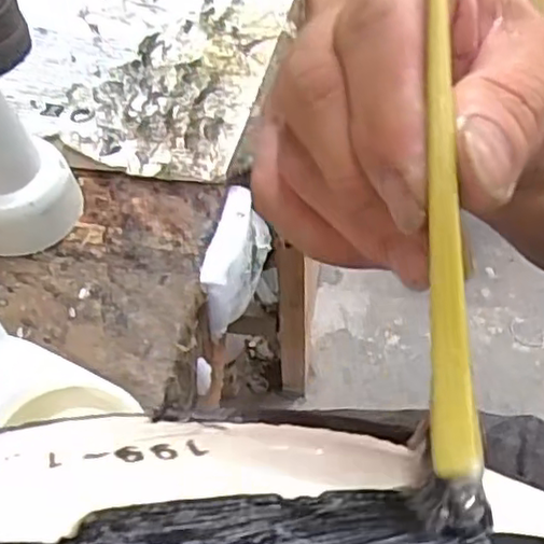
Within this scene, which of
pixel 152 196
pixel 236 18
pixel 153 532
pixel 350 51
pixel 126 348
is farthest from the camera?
pixel 236 18

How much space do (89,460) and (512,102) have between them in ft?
0.359

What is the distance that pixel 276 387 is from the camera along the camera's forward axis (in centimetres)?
51.9

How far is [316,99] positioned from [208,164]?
0.330 metres

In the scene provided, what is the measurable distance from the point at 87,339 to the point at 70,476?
0.927 feet

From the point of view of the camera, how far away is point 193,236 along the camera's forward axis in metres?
0.448

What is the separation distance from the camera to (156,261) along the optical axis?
0.439 meters

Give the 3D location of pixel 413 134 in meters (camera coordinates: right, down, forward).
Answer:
(0.027, -0.026, 0.132)

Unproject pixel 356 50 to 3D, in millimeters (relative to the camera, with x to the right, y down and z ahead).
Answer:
(17, -44, 141)

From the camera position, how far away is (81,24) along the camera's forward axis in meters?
0.583

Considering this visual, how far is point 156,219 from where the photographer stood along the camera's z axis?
0.458 meters

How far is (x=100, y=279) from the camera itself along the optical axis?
431mm

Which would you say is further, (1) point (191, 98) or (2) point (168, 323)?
(1) point (191, 98)

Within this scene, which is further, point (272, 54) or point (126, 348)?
point (272, 54)

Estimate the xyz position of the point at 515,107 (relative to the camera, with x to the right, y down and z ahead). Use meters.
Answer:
(0.051, -0.034, 0.144)

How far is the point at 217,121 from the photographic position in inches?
19.70

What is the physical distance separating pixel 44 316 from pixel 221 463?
11.91 inches

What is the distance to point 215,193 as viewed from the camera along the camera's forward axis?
1.528 ft

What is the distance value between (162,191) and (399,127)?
0.352 metres

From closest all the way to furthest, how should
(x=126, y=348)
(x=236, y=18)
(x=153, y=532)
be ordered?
(x=153, y=532) → (x=126, y=348) → (x=236, y=18)

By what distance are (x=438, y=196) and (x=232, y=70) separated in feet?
1.426

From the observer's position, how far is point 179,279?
0.429 meters

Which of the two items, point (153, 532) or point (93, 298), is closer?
point (153, 532)
